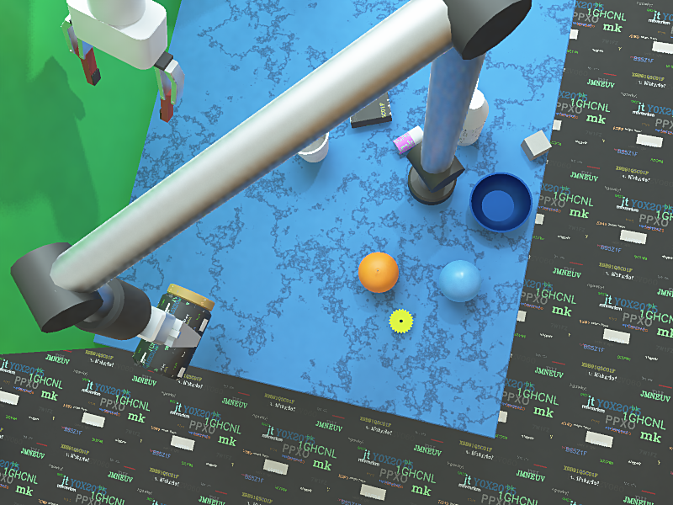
Operator: What distance separates the jar seen at (185,311) from the camera?
Options: 72.0 inches | 32.9 inches | 15.1 inches | 6.9 inches
Robot: 32.9 inches
Operator: Tell me the distance from the viewpoint to the ball seen at (460,281).
Options: 35.8 inches | 50.4 inches | 25.4 inches | 70.9 inches
Robot: 35.8 inches
Operator: how far away is the cube seen at (536,145) from the camera in this shot
Options: 53.9 inches | 77.3 inches | 37.7 inches | 26.3 inches
Robot: 37.7 inches
Operator: Is the spot at pixel (72,437) or is the bowl seen at (500,202) the farther one from the camera?
Options: the bowl seen at (500,202) | the spot at pixel (72,437)
Robot: the spot at pixel (72,437)
